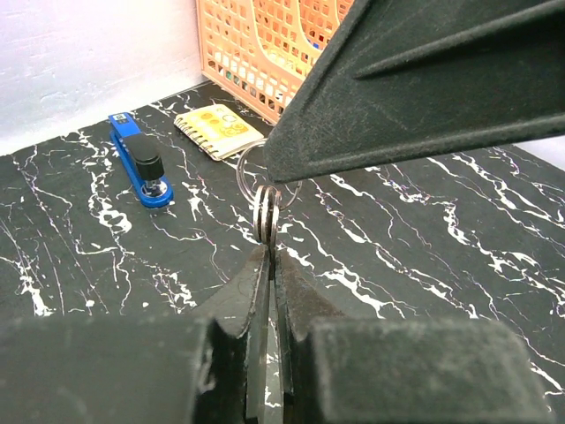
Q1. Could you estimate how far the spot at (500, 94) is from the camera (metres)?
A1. Roughly 0.077 metres.

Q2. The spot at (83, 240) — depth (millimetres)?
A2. Roughly 352 millimetres.

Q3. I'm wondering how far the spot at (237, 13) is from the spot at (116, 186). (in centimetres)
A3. Roughly 27.8 centimetres.

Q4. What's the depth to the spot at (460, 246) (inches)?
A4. Roughly 15.4 inches.

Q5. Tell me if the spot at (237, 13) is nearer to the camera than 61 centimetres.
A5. Yes.

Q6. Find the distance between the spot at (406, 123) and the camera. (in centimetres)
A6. Roughly 8.5 centimetres.

